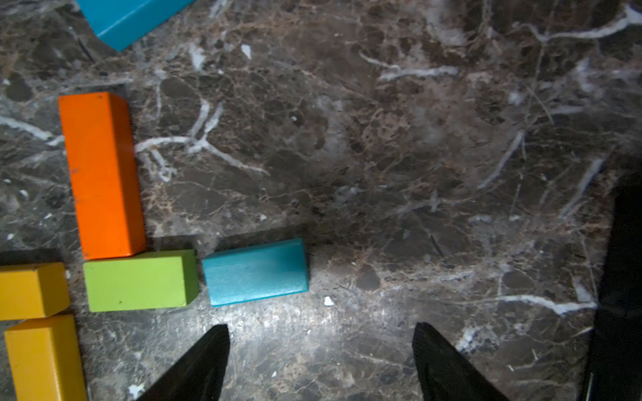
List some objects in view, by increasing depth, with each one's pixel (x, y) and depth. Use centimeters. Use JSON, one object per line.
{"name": "blue block", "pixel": [118, 23], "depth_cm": 12.5}
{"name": "orange block", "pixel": [96, 126], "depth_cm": 12.9}
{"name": "blue block", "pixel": [278, 268], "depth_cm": 13.6}
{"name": "green block", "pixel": [167, 279], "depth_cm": 13.6}

